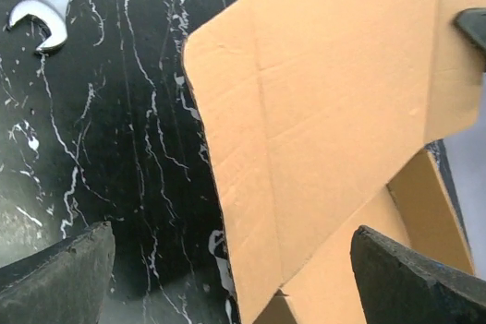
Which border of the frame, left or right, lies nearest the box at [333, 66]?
right
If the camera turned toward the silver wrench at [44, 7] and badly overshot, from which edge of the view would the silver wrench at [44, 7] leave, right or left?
right
